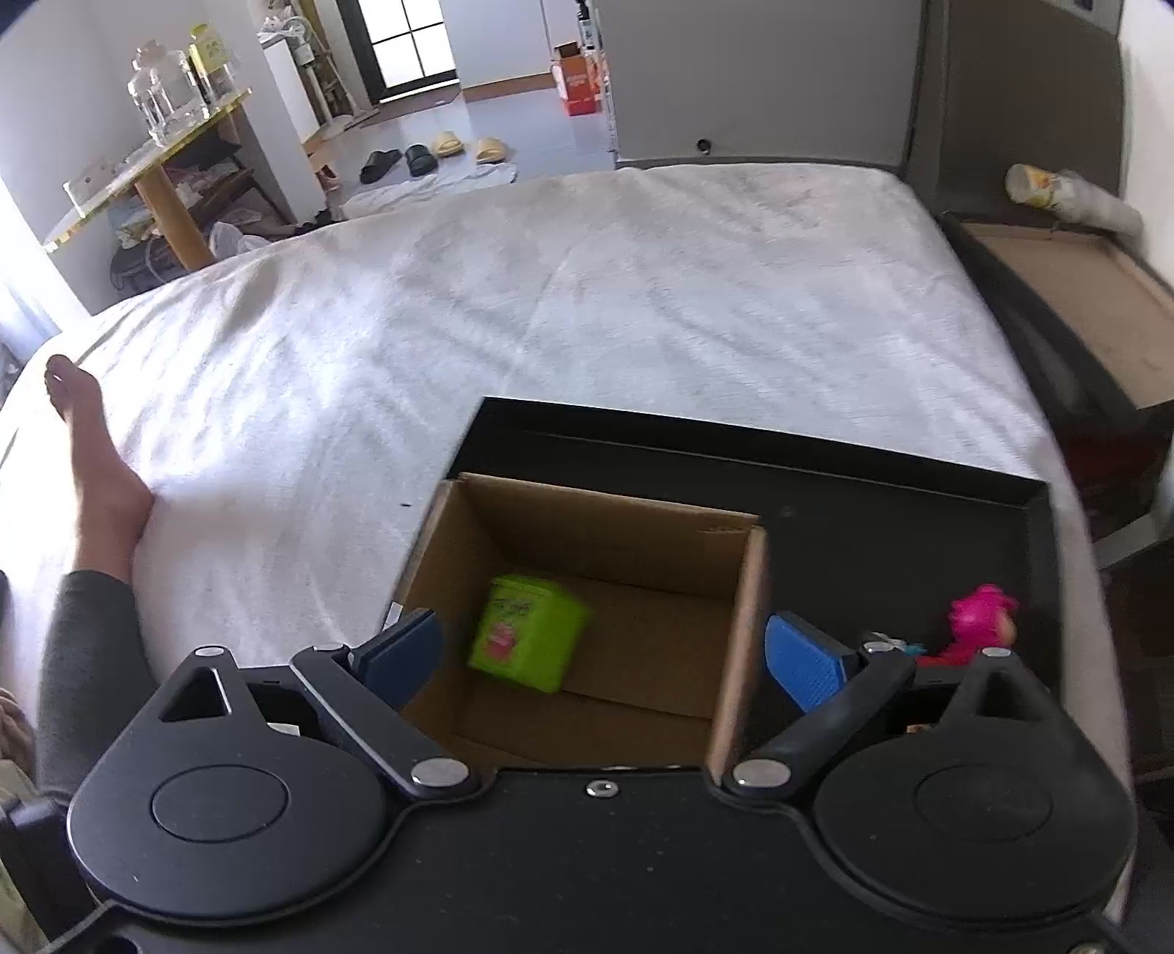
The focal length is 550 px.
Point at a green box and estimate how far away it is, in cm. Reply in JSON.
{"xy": [529, 632], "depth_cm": 24.5}
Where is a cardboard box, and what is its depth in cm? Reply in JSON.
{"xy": [610, 529], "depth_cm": 25.0}
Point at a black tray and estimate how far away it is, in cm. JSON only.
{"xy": [881, 514], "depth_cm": 31.1}
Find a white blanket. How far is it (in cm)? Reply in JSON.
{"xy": [588, 294], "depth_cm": 47.1}
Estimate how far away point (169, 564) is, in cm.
37.4
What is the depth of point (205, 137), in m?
0.991
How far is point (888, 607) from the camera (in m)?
0.281
